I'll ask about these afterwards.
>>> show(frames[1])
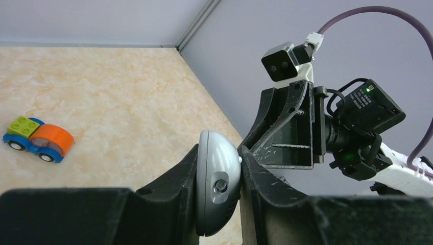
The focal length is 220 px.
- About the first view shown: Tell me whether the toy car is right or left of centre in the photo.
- left
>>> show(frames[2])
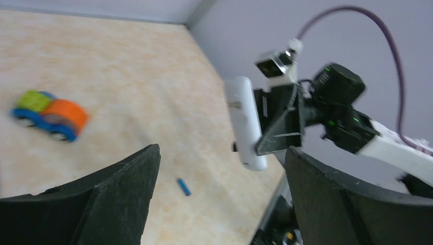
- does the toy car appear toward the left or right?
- left
